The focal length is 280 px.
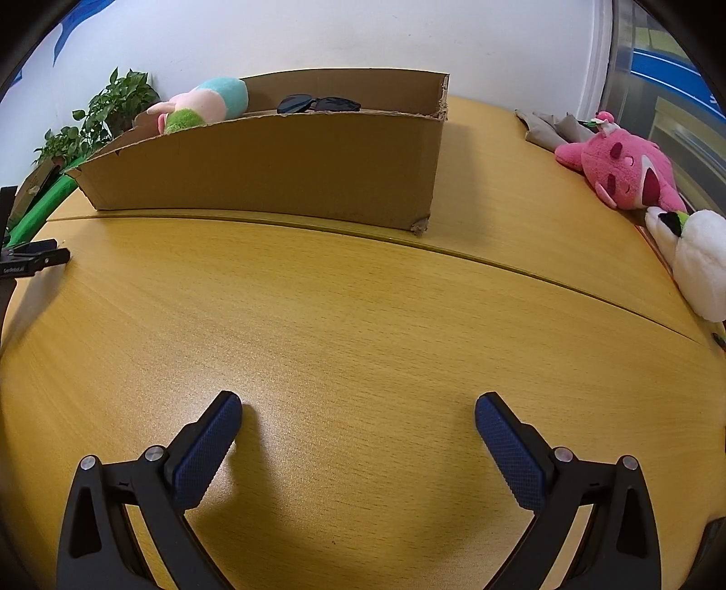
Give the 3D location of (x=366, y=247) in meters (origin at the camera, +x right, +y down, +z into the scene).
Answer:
(0.004, -0.037, 0.158)

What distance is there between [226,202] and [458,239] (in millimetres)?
166

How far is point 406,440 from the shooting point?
0.095 m

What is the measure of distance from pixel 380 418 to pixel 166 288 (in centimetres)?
14.2

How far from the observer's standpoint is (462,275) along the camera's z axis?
14.6 cm

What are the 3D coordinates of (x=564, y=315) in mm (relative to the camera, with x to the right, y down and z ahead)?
(118, 2, 130)

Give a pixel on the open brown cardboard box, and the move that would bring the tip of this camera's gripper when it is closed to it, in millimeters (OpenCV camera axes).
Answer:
(282,168), offset (-48, -123, 20)

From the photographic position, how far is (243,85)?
0.309m

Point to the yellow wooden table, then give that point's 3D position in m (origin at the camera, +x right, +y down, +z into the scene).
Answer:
[363, 318], at (0.002, 0.003, 0.128)

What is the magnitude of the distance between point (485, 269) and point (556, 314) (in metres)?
0.050

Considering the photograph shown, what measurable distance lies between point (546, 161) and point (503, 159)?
4.13 inches

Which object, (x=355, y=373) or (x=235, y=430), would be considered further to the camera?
(x=355, y=373)

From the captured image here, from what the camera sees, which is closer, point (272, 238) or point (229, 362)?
point (229, 362)

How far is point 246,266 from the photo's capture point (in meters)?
0.149

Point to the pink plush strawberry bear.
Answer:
(622,173)

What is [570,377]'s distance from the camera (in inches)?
4.22

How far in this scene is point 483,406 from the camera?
0.093 meters

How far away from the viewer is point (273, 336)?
0.122 metres

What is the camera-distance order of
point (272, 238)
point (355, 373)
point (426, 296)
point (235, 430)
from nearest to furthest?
point (235, 430) < point (355, 373) < point (426, 296) < point (272, 238)

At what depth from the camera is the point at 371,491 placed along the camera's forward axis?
0.084m
